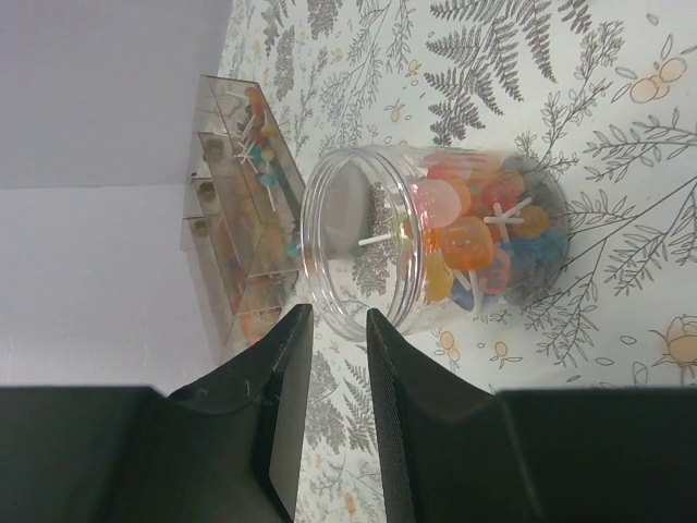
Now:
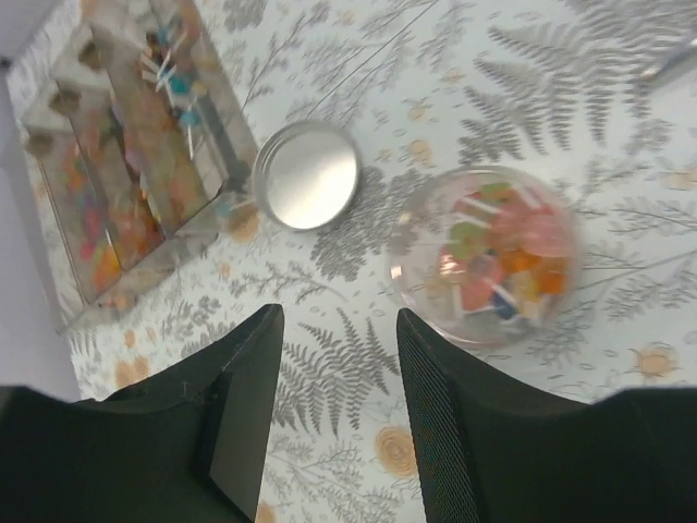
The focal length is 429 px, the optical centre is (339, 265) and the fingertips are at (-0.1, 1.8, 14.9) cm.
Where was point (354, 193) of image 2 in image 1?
[369, 209]
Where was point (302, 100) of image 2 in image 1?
[325, 137]
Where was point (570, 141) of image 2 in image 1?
[521, 88]
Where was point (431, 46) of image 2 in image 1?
[393, 48]
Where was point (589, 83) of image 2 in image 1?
[524, 17]
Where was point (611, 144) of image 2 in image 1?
[562, 75]
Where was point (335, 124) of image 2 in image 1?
[347, 149]
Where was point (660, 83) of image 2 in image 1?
out of view
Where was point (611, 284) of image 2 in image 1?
[606, 248]
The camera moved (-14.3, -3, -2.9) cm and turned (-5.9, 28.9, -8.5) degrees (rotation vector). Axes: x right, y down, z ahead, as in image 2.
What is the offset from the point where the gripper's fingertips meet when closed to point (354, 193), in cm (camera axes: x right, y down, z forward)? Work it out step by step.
Same point in image 1: (369, 209)
Lens distortion: small
Without the rotation = (369, 209) rotated by (5.9, -28.9, 8.5) degrees = (152, 143)
Shift in x = 152 − 354 = -202 px
Pixels from centre = 152 − 339 = -187 px
Depth = (focal length × move right − pixels from centre × move ahead) / shift = (429 × (-14.3) − (-187) × (-2.9)) / (-202) = (-6134.7 − 542.3) / (-202) = -6677 / (-202) = 33.1 cm
Right of the camera = (x − centre x) × depth / focal length = (354 − 339) × 33.1 / 429 = 1.2 cm
Down from the camera = (y − centre y) × depth / focal length = (193 − 265) × 33.1 / 429 = -5.6 cm
From the fingertips = (right, down, depth) − fingertips = (1.2, -5.6, 33.1) − (-0.1, 1.8, 14.9) = (1.3, -7.4, 18.2) cm
Is that point where the fingertips would close? no
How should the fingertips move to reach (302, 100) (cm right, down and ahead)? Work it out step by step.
Same point in image 1: (325, 137)
Lens distortion: small
Without the rotation = (325, 137) rotated by (5.9, -28.9, 8.5) degrees = (107, 43)
Shift in x = 107 − 302 = -195 px
Pixels from centre = 107 − 339 = -232 px
Depth = (focal length × move right − pixels from centre × move ahead) / shift = (429 × (-14.3) − (-232) × (-2.9)) / (-195) = (-6134.7 − 672.8) / (-195) = -6807.5 / (-195) = 34.9 cm
Right of the camera = (x − centre x) × depth / focal length = (302 − 339) × 34.9 / 429 = -3.0 cm
Down from the camera = (y − centre y) × depth / focal length = (100 − 265) × 34.9 / 429 = -13.4 cm
From the fingertips = (right, down, depth) − fingertips = (-3.0, -13.4, 34.9) − (-0.1, 1.8, 14.9) = (-2.9, -15.2, 20.0) cm
Is that point where the fingertips would close? no
